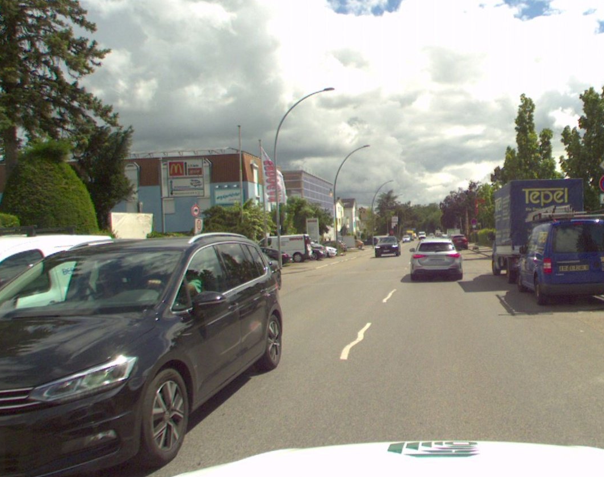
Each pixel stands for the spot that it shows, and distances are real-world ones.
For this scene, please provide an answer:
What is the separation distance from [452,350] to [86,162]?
1596 centimetres

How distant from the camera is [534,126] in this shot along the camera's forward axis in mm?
34291

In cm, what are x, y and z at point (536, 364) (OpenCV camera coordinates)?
(270, 145, 594)

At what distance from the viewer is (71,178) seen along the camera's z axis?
15.7 metres

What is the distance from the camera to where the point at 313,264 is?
3715cm

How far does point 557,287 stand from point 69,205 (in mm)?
11798

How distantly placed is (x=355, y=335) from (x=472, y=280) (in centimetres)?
1050

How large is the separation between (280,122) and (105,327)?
28.6 meters

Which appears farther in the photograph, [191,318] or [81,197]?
[81,197]

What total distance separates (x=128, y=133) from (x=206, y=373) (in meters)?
16.1

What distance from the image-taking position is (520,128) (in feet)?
113

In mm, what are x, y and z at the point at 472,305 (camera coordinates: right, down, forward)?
(3736, 1456, 11487)

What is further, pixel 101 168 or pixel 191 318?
pixel 101 168

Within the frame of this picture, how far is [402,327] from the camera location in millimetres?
9162

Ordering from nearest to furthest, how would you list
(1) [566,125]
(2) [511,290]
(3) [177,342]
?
(3) [177,342]
(2) [511,290]
(1) [566,125]

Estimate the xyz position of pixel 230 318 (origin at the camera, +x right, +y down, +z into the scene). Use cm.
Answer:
(-61, 73, 542)

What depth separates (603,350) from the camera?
6358 millimetres

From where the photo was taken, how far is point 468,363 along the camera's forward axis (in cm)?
632

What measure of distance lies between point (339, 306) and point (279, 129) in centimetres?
2127

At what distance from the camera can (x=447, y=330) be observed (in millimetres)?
8634

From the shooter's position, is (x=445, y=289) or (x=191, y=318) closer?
(x=191, y=318)

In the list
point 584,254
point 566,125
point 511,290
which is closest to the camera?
point 584,254

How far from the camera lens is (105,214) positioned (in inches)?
776
